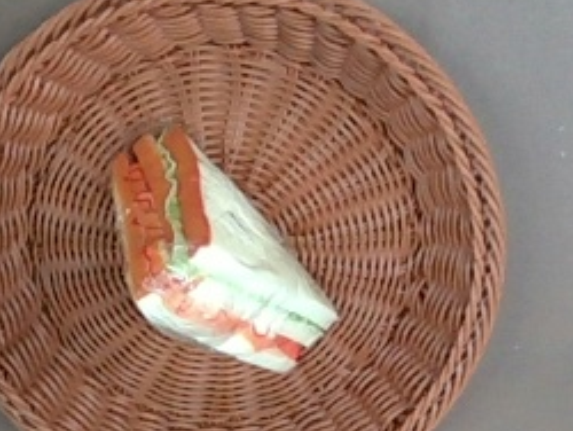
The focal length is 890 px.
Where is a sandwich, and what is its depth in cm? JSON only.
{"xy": [209, 260], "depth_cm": 38.2}
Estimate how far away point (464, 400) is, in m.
0.54
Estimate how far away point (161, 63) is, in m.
0.47
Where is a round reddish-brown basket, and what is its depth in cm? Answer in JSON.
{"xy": [397, 384], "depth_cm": 50.2}
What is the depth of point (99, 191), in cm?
49.1
